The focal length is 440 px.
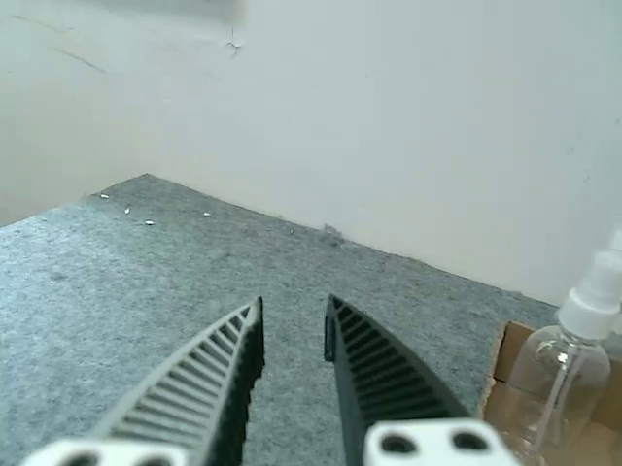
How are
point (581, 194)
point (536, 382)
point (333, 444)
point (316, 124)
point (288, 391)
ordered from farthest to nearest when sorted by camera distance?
point (316, 124) > point (581, 194) > point (288, 391) > point (333, 444) > point (536, 382)

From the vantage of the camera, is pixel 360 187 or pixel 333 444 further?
pixel 360 187

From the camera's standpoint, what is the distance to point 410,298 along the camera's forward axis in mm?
428

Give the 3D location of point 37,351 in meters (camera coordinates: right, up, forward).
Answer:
(-0.193, -0.083, 0.312)

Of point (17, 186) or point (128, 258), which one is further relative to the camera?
point (17, 186)

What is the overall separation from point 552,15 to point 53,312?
477 millimetres

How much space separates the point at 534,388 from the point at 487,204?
24.4 cm

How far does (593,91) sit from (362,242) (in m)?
0.266

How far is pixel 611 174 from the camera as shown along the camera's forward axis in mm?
391

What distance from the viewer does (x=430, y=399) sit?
83 mm

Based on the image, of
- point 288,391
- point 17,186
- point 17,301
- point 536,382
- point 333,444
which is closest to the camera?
point 536,382

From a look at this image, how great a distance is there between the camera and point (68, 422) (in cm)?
26.5

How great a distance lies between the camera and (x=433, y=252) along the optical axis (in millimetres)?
488

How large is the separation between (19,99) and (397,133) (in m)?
0.600

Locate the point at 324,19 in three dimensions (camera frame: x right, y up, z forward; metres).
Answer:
(0.015, 0.218, 0.446)

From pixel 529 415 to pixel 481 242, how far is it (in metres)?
0.236

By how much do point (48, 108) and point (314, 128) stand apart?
443mm

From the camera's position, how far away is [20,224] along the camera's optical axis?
1.540 ft

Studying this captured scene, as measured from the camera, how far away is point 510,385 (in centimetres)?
25.2

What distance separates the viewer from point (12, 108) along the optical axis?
70.2cm

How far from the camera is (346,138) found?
48.2cm

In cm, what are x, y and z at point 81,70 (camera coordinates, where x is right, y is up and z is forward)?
(-31.7, 22.8, 61.0)
